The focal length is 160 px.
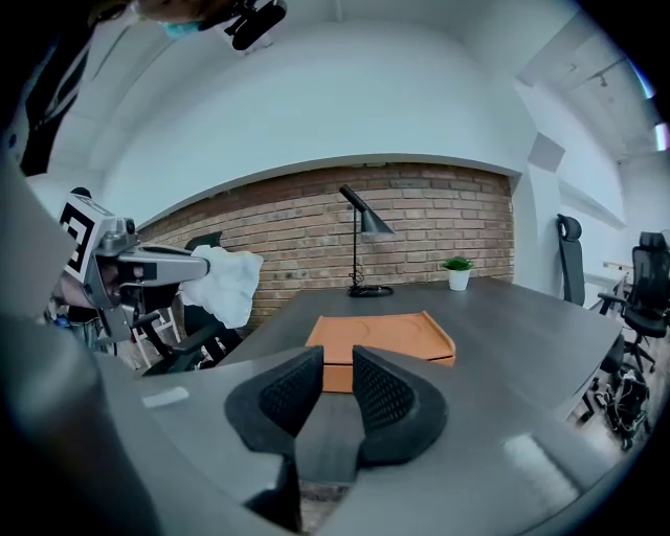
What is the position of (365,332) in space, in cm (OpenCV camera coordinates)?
(6.0, 12.7, 29.0)

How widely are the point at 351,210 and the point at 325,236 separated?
0.658ft

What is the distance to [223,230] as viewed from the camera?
3.087 feet

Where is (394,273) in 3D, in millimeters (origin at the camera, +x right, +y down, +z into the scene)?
(333, 38, 853)

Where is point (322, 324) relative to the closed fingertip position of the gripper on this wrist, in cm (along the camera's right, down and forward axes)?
(-1.9, 7.2, 22.8)

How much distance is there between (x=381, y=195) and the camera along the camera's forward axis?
80.4 cm

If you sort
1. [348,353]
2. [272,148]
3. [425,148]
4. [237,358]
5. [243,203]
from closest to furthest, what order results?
[348,353], [237,358], [425,148], [272,148], [243,203]

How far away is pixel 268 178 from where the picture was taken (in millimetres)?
856

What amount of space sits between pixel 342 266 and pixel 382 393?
31.74 inches

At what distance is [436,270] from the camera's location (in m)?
0.822

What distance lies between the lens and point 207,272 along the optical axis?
169mm

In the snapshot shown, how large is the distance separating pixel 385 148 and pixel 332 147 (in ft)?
0.861

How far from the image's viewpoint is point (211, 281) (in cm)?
17.2

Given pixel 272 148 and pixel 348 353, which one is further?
pixel 272 148

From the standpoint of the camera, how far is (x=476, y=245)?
2.529 ft

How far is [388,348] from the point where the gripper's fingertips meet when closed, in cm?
17.9

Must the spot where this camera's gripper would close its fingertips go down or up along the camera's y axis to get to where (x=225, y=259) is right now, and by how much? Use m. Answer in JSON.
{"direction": "up", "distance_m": 0.063}

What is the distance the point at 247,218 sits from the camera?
907 mm

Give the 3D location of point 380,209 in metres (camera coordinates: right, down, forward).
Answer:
(0.250, -0.313, 0.816)

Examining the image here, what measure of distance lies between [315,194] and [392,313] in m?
0.727

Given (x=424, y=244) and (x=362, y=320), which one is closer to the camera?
(x=362, y=320)

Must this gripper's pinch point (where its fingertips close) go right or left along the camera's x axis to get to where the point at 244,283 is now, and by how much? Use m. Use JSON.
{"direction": "left", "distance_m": 0.103}

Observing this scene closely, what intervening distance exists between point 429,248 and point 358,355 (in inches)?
35.29

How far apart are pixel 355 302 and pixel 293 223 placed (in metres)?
0.561

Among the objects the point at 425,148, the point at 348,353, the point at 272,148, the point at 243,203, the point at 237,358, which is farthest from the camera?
the point at 243,203

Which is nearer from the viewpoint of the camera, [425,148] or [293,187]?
[425,148]

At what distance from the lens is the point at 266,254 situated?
0.923m
